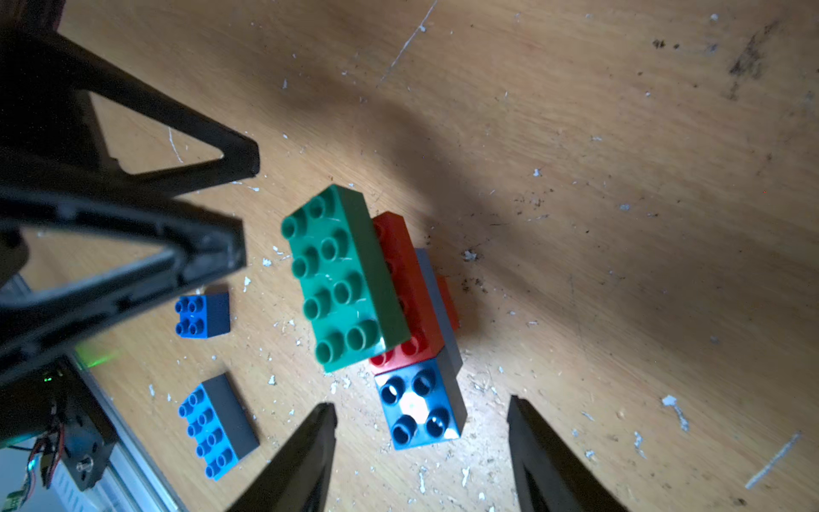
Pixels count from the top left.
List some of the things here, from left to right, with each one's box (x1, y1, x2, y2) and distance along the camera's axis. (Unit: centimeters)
- blue toy brick: [175, 292, 230, 339], 22.5 cm
- blue toy brick: [178, 374, 259, 480], 21.9 cm
- green toy brick: [282, 185, 411, 372], 10.7 cm
- red toy brick: [370, 212, 444, 375], 11.5 cm
- blue toy brick: [375, 345, 467, 450], 11.8 cm

